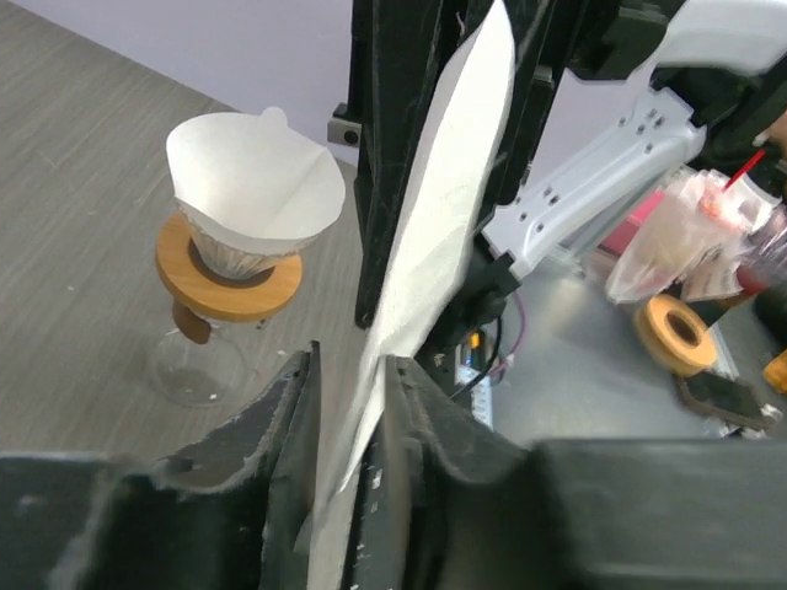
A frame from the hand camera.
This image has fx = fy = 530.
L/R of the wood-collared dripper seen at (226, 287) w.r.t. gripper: Left
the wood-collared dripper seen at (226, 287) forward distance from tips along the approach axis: 14.8 centimetres
